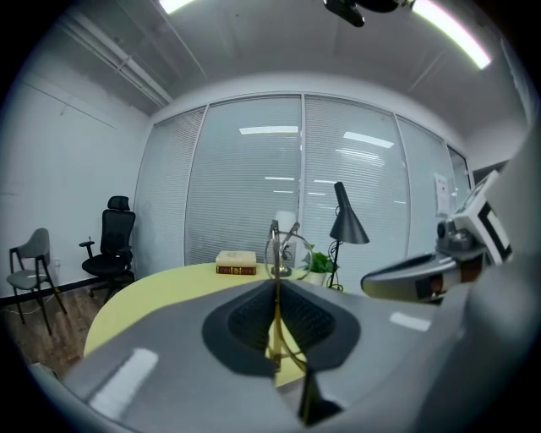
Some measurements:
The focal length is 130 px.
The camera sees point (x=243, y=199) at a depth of 106.7 cm.
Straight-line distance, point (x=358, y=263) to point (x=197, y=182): 165.2 cm.
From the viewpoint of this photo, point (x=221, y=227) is 108.0 cm away.
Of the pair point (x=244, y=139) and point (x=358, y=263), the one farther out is point (x=244, y=139).
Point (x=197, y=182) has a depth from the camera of 113.6 cm.
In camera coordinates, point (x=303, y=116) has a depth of 102.7 cm.
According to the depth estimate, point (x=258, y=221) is 104.2 cm from the camera.
